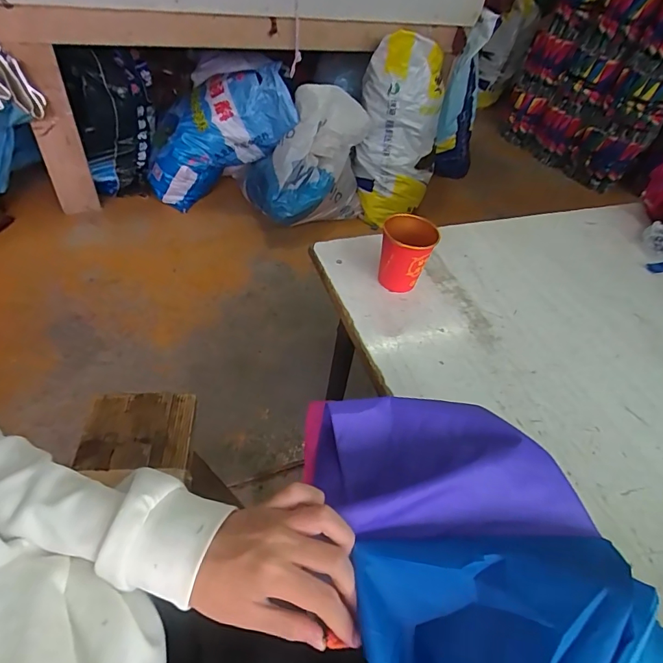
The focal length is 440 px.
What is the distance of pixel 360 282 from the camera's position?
1.955 ft

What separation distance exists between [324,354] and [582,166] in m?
1.928

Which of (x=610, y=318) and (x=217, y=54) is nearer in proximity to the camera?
(x=610, y=318)

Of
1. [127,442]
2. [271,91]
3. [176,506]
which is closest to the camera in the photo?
[176,506]

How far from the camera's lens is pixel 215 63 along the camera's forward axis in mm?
1927

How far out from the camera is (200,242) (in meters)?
1.781

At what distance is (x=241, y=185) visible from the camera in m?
1.944

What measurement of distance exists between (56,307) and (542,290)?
1498mm

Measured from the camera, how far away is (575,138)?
229.7cm

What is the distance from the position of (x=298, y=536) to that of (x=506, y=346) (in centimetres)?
37.0

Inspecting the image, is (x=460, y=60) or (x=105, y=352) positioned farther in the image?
(x=460, y=60)

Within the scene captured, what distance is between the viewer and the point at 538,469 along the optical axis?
34.6 cm

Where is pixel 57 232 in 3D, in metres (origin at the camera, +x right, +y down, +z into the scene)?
(-1.064, -0.384, 1.694)

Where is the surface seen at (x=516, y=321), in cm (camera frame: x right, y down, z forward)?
(24.7, -1.3, 58.3)

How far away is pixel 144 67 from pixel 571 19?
1.972 metres

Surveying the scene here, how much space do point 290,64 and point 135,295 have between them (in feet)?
3.414

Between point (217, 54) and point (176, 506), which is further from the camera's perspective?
point (217, 54)

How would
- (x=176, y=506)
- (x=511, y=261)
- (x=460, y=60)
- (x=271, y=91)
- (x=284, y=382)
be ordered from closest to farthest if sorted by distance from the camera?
(x=176, y=506) → (x=511, y=261) → (x=284, y=382) → (x=271, y=91) → (x=460, y=60)

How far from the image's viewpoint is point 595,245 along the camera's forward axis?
736 mm

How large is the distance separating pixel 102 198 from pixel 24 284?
515 millimetres

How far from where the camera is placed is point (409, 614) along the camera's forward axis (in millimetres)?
301

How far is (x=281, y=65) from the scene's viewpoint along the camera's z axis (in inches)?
66.68

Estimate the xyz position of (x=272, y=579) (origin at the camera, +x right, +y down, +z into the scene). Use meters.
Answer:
(-0.037, 0.158, 0.278)
